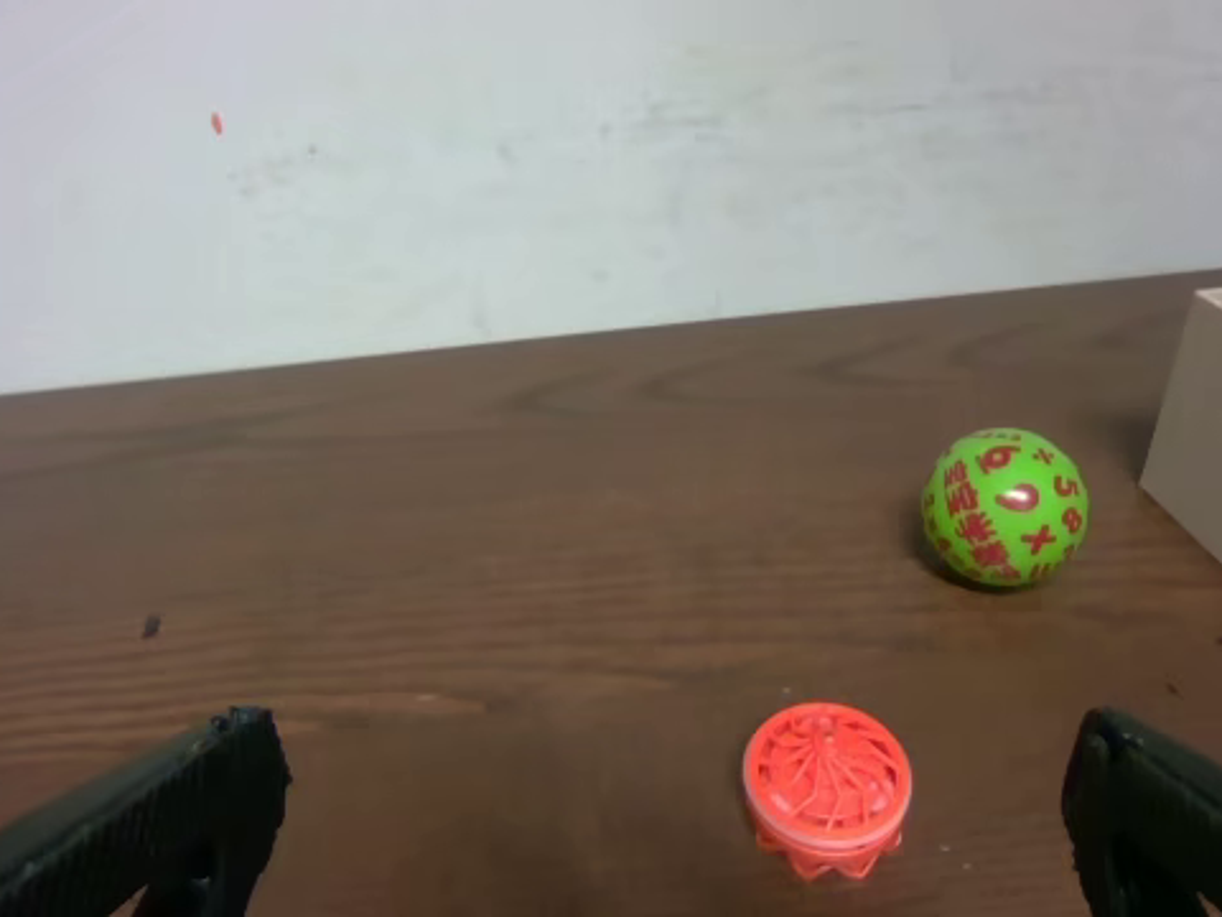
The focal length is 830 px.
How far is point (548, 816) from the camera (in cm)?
27.8
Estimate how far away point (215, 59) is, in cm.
48.2
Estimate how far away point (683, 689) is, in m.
0.321
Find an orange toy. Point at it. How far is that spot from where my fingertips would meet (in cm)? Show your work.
Where the fingertips would meet: at (651, 753), depth ≈ 9.5 cm
Orange toy: at (826, 762), depth ≈ 26.0 cm
Forward = object depth − fingertip depth = 26.0 − 9.5 = 16.5 cm
Right of the fingertips ≈ 5.3 cm
Down from the fingertips ≈ 6.2 cm
Total distance = √(forward² + right² + down²) = √(16.5² + 5.3² + 6.2²) = 18.4 cm
